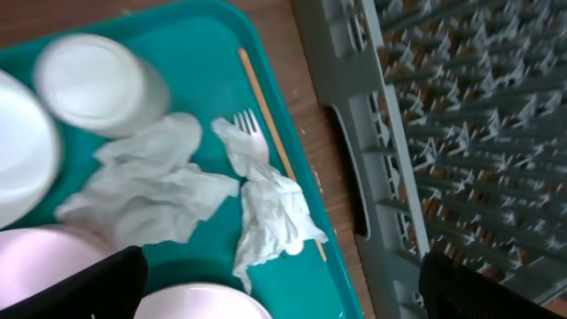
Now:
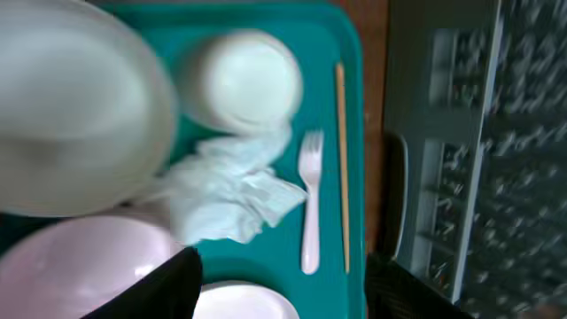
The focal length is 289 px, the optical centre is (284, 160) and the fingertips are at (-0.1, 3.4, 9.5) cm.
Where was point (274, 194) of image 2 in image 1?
[202, 188]
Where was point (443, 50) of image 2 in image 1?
[331, 3]
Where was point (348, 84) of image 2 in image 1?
[256, 66]
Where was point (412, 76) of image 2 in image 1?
[320, 39]
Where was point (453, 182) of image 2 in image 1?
[382, 133]
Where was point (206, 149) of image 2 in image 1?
[103, 155]
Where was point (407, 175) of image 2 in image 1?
[349, 141]
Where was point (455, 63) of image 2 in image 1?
[347, 10]
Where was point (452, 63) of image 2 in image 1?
[344, 11]
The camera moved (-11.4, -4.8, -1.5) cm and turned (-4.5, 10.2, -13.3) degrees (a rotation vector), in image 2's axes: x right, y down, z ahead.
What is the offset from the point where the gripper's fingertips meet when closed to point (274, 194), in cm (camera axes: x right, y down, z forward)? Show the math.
Same point in image 1: (202, 188)
Lens distortion: small
Corrected for the turn = (202, 188) rotated by (4.5, -10.2, 13.3) degrees = (141, 139)
Shift in x = 141 − 274 = -133 px
Pixels from centre = 141 − 284 = -143 px
Depth = (focal length × move right − pixels from centre × move ahead) / shift = (289 × (-11.4) − (-143) × (-1.5)) / (-133) = (-3294.6 − 214.5) / (-133) = -3509.1 / (-133) = 26.4 cm
Right of the camera = (x − centre x) × depth / focal length = (274 − 284) × 26.4 / 289 = -0.9 cm
Down from the camera = (y − centre y) × depth / focal length = (194 − 160) × 26.4 / 289 = 3.1 cm
From the fingertips = (right, down, depth) − fingertips = (-0.9, 3.1, 26.4) − (-0.1, 3.4, 9.5) = (-0.8, -0.3, 16.9) cm
Between the fingers? no
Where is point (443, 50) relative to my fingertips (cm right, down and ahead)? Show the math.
Same point in image 1: (331, 3)
Lens distortion: small
Corrected for the turn = (331, 3) rotated by (4.5, -10.2, 13.3) degrees = (319, -14)
Shift in x = 319 − 443 = -124 px
Pixels from centre = 319 − 284 = 35 px
Depth = (focal length × move right − pixels from centre × move ahead) / shift = (289 × (-11.4) − 35 × (-1.5)) / (-124) = (-3294.6 − (-52.5)) / (-124) = -3242.1 / (-124) = 26.1 cm
Right of the camera ≈ 14.5 cm
Down from the camera ≈ -10.1 cm
From the fingertips = (right, down, depth) − fingertips = (14.5, -10.1, 26.1) − (-0.1, 3.4, 9.5) = (14.6, -13.5, 16.6) cm
Between the fingers? no
